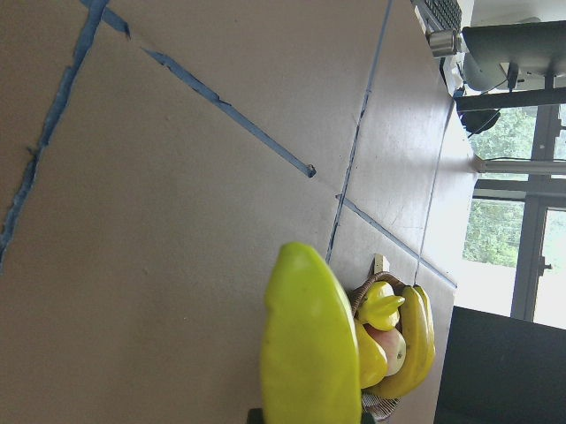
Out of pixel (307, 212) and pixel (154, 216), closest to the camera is pixel (154, 216).
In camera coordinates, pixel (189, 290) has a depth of 37.5 centimetres.
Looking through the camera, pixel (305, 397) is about 13.8 centimetres away.
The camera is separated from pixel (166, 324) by 35.7 centimetres.
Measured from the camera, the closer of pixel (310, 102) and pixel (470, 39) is pixel (310, 102).
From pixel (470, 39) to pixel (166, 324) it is 92.7 centimetres.
